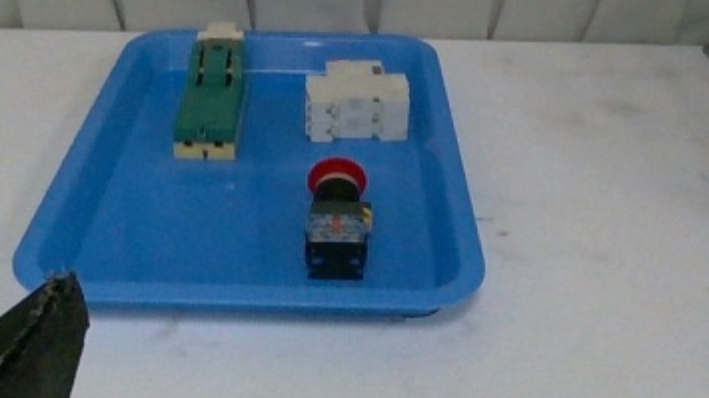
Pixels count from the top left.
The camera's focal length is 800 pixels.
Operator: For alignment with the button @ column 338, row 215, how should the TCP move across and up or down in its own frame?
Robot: To line the gripper up with the button @ column 338, row 215 in its own frame, it should move 1 mm to the right and 216 mm down.
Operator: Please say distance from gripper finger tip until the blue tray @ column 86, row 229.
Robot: 432 mm, roughly.
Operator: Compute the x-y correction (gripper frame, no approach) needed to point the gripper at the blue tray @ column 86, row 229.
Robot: It's 157 mm to the left and 242 mm down in the gripper's frame.
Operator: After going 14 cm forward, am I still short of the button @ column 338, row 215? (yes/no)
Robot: Yes
